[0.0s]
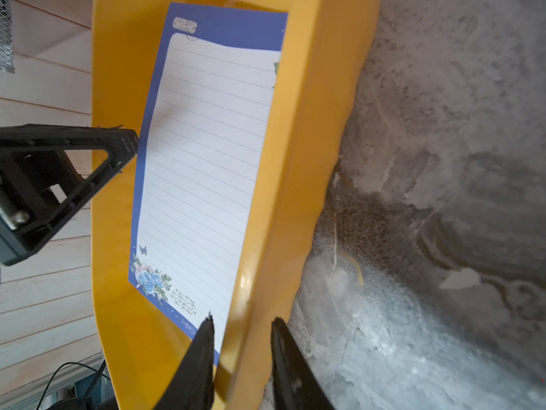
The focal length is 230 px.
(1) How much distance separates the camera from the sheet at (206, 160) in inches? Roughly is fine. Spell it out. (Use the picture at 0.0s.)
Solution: six inches
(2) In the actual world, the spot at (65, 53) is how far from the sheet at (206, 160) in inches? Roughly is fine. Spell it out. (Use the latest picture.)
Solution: sixteen inches
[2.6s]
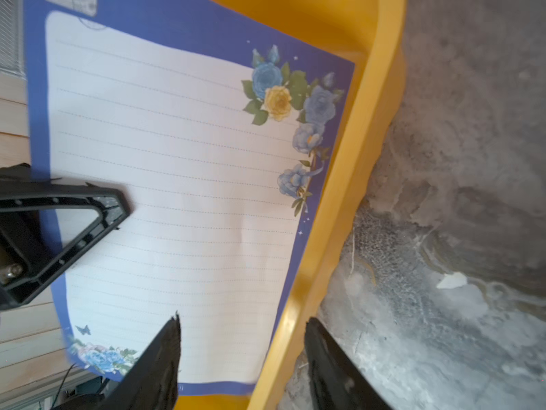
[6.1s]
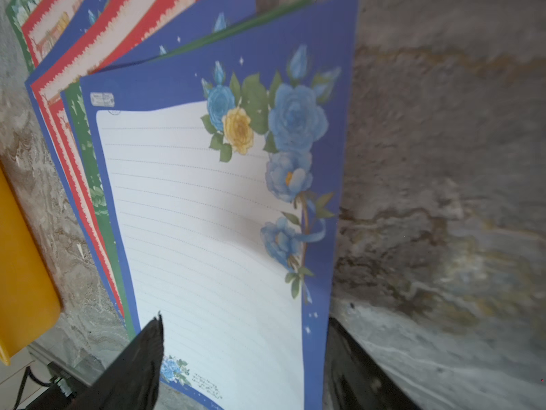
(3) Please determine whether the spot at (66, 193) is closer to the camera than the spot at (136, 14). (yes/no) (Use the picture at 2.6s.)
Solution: no
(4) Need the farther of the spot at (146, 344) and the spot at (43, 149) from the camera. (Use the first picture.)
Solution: the spot at (146, 344)
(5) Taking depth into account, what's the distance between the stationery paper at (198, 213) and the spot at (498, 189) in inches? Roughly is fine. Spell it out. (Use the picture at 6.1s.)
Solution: five inches
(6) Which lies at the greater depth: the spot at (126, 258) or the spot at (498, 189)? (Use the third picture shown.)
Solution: the spot at (126, 258)
